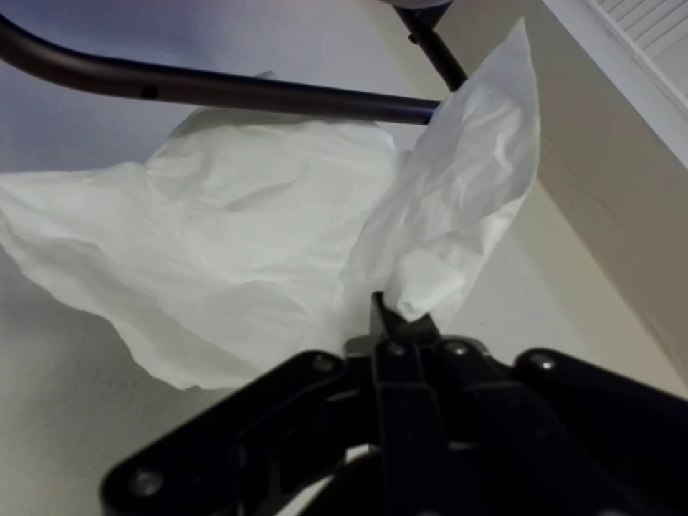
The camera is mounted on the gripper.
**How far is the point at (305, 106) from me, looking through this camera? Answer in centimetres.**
24 centimetres

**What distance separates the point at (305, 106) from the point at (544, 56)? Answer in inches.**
39 inches

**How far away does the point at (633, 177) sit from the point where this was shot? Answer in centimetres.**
98 centimetres

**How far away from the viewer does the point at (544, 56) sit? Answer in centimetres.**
108 centimetres

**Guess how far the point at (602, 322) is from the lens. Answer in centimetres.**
93 centimetres

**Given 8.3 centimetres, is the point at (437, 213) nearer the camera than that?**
No

